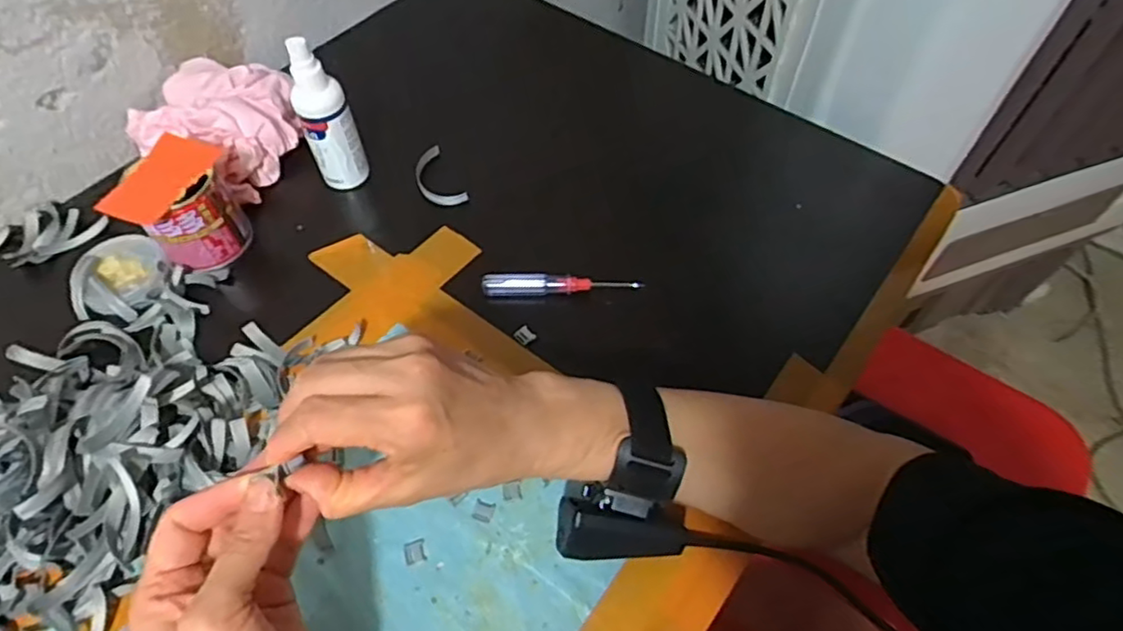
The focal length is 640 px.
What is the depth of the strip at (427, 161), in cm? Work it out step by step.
Edge pixels: (425, 151), (458, 205)
Real size parallel to the image plane: about 5.5 cm
Size in pixels = sqrt((458 - 425)^2 + (205 - 151)^2) = 63 px
Distance = focal length * real size / size in pixels = 640 * 5.5 / 63 = 55.9 cm
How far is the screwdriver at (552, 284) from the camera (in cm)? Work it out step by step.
Edge pixels: (481, 288), (643, 283)
Real size parallel to the image plane: about 12.5 cm
Size in pixels = sqrt((643 - 481)^2 + (288 - 283)^2) = 162 px
Distance = focal length * real size / size in pixels = 640 * 12.5 / 162 = 49.4 cm
